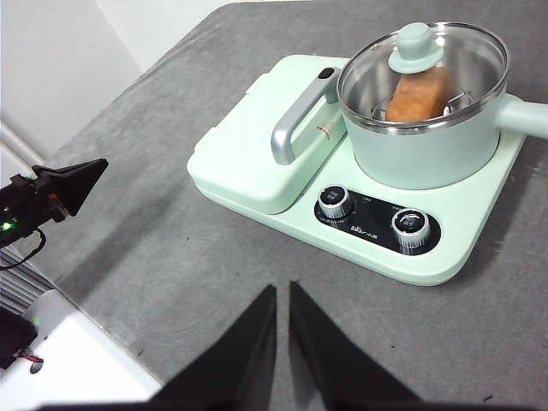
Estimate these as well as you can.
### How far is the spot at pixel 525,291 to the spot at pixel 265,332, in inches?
About 14.0 in.

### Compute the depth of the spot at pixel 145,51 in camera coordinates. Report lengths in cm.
Approximately 147.4 cm.

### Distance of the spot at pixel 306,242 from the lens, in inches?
About 17.4 in from the camera.

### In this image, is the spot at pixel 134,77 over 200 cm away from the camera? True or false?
False

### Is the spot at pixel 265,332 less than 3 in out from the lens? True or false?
False

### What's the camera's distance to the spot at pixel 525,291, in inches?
14.1 in from the camera.

